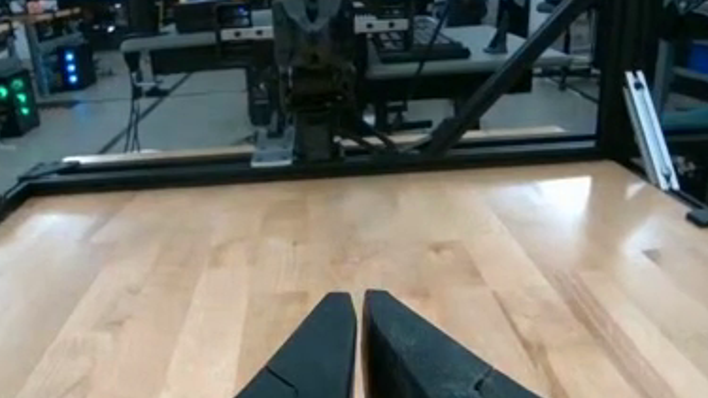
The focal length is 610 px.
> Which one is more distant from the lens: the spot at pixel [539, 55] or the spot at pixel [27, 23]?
the spot at pixel [27, 23]
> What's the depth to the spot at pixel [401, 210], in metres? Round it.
approx. 0.64 m
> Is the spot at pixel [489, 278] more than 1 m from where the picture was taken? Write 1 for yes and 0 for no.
0
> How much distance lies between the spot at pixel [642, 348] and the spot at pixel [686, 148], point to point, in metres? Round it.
approx. 0.46 m
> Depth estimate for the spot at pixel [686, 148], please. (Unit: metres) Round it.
approx. 0.77 m
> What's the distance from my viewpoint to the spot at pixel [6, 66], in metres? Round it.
approx. 4.35 m
